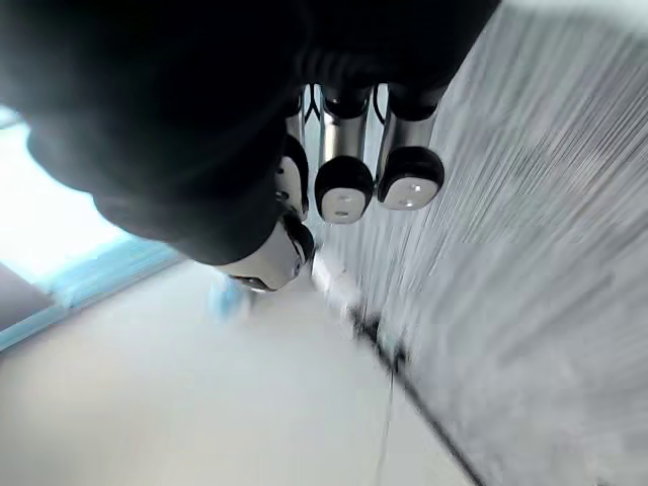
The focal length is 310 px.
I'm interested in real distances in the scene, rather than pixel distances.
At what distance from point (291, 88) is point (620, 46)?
0.858 feet

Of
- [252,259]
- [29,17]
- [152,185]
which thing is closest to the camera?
[29,17]

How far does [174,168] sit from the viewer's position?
2.19 inches

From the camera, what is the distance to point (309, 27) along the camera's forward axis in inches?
2.23

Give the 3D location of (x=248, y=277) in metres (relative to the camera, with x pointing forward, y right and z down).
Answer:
(0.117, -0.026, 0.009)

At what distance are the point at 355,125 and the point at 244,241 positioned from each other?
71 mm

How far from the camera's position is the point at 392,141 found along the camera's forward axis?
0.11 metres

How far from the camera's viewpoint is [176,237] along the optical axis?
2.89 inches

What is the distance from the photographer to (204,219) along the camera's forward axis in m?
0.07

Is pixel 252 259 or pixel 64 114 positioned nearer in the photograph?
pixel 64 114

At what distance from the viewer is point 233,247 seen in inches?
3.14

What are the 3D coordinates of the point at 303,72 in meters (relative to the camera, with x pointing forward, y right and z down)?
(0.066, -0.003, -0.039)

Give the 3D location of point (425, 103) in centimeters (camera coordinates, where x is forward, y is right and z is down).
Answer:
(9.0, 3.2, -4.5)

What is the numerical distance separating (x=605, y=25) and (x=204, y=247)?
284 mm

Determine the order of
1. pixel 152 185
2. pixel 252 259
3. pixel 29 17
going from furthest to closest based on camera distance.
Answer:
1. pixel 252 259
2. pixel 152 185
3. pixel 29 17

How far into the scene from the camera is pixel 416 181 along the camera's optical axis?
0.350 ft

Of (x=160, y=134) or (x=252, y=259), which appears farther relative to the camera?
(x=252, y=259)

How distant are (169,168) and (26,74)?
2.2 cm

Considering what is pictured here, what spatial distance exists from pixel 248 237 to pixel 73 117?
4.2 cm

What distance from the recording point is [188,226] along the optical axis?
0.229 ft

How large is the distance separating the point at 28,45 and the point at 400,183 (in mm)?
98

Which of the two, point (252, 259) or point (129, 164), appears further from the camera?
point (252, 259)

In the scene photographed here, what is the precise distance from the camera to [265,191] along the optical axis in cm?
7.2
